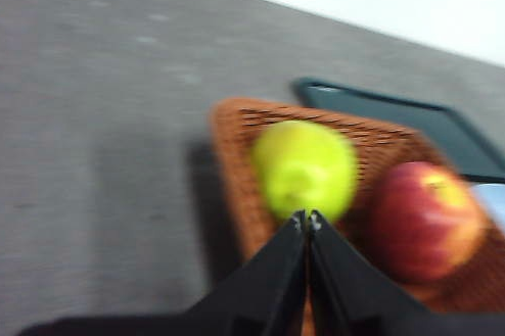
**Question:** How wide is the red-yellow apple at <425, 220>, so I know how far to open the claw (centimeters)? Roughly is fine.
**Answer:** 7 centimeters

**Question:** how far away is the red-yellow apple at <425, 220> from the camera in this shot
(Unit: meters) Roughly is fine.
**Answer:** 0.28 meters

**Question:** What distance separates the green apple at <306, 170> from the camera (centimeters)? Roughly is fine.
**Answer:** 26 centimeters

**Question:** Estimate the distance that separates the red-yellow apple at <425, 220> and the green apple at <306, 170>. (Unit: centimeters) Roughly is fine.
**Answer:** 8 centimeters

